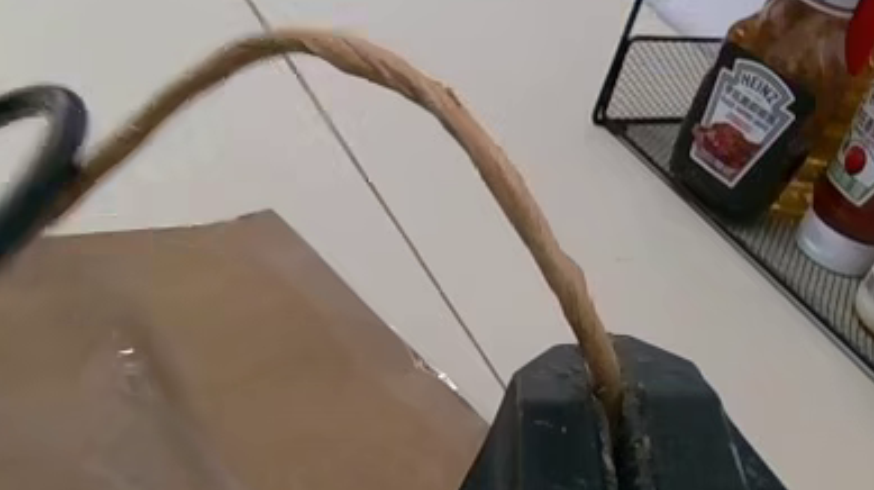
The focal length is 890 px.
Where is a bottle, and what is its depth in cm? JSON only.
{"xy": [778, 70], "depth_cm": 48.9}
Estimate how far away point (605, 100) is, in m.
0.585
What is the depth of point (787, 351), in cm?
45.4
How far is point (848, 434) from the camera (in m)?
0.414
